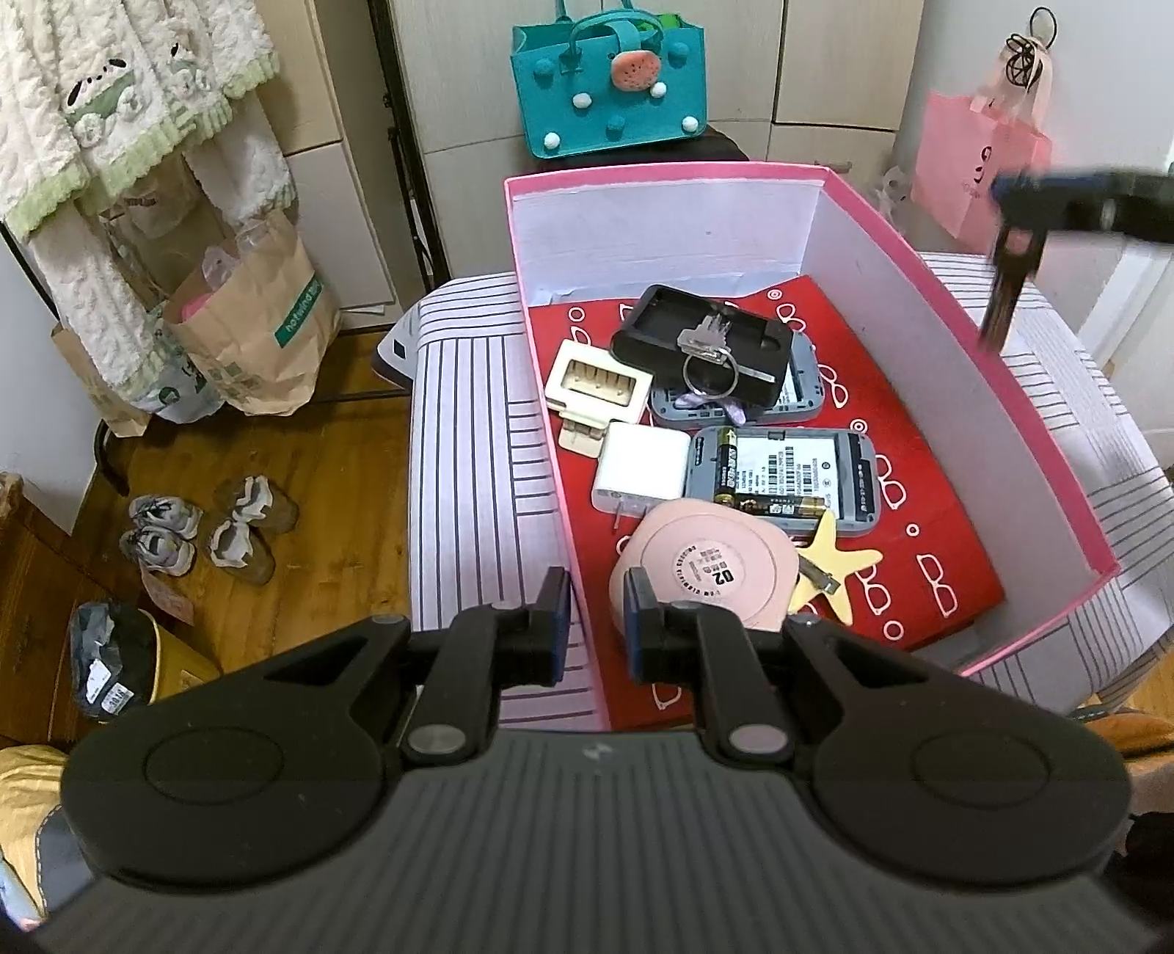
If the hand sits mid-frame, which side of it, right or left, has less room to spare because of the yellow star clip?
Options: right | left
right

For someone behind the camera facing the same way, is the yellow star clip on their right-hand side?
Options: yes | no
yes

